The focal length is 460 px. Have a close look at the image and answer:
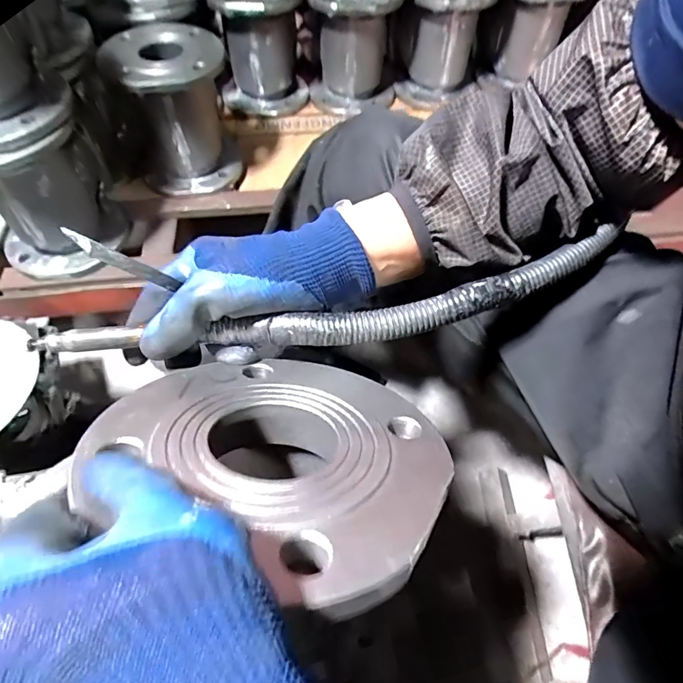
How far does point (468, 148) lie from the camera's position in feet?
0.965

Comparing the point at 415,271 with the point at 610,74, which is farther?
the point at 415,271

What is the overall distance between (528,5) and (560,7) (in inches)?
2.36

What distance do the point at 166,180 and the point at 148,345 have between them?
595 millimetres

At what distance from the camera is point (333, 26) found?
2.540ft

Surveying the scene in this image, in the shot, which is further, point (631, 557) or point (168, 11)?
point (168, 11)

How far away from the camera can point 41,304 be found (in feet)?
2.095

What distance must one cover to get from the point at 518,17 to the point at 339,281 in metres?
0.886

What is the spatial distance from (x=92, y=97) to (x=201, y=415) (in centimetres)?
72.1

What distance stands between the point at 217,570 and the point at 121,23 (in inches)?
34.35

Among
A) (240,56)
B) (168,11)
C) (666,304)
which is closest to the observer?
(666,304)

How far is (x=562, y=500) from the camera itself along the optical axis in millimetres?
407

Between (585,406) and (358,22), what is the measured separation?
791 mm

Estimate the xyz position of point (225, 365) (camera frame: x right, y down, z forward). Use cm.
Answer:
(-7.6, 1.6, 29.8)

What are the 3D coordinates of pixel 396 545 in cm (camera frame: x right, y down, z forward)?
(2.1, 8.0, 17.9)

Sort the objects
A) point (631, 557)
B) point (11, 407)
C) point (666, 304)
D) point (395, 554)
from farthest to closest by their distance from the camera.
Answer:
point (11, 407), point (631, 557), point (666, 304), point (395, 554)

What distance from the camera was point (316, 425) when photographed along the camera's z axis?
265mm

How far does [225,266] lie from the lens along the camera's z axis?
271mm

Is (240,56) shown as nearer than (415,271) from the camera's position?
No

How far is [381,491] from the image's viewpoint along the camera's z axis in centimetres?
20.5

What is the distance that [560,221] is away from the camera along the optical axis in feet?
1.002

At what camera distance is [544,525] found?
0.544 m

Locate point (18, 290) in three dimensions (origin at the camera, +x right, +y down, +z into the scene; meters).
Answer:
(-0.470, -0.074, 0.665)
